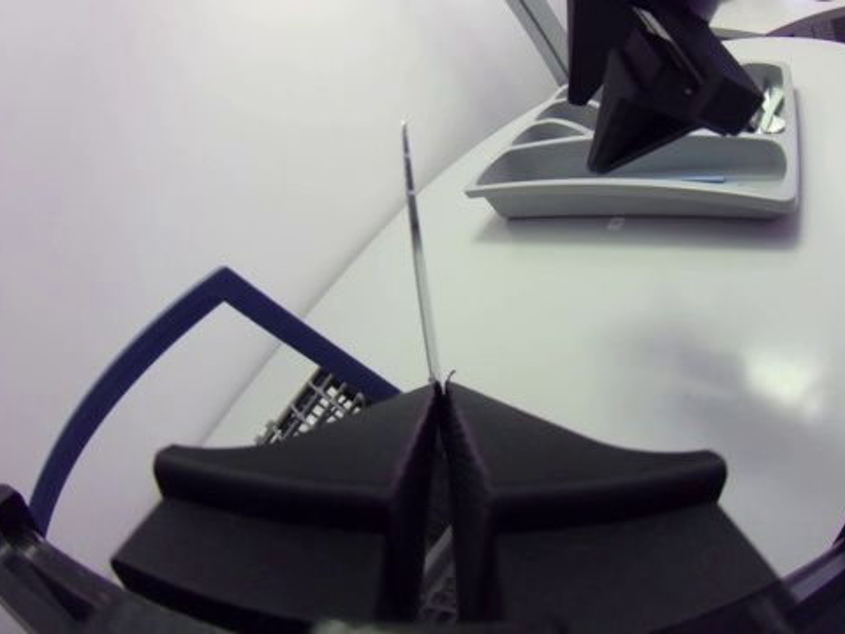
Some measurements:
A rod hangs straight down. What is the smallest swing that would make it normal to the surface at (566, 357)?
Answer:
Roughly 0 degrees.
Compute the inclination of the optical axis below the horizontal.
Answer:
Roughly 30 degrees.
